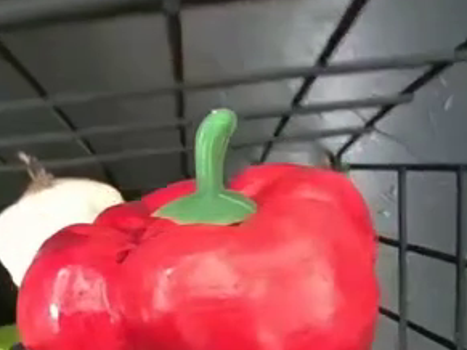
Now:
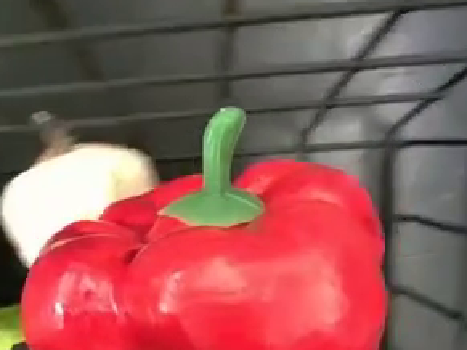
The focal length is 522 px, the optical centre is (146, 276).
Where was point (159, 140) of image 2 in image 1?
[126, 177]
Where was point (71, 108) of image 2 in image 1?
[48, 151]
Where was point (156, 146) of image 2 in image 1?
[123, 182]
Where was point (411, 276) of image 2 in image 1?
hidden
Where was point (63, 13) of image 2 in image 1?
[40, 66]
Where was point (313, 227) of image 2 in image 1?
moved
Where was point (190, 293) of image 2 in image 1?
moved
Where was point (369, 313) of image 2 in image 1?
moved
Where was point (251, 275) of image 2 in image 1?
moved
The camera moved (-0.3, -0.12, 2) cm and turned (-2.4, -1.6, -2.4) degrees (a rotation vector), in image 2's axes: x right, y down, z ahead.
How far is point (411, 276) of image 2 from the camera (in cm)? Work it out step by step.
In image 1: hidden, so can't triangulate
Depth by eye ≈ 17.6 cm
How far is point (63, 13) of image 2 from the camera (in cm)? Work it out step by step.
In image 1: (40, 66)
Lens distortion: small
With the camera's turn undone = (40, 66) rotated by (2.4, 1.6, 2.4) degrees = (63, 37)
Disparity in y = 37 - 13 = 24 px
Pixels from centre = 37 - 276 = -239 px
Depth = (focal length * move down - pixels from centre * move ahead) / disparity = (522 * (-0.12) - (-239) * 2) / 24 = (-62.64 - (-478)) / 24 = 415.36 / 24 = 17.3 cm
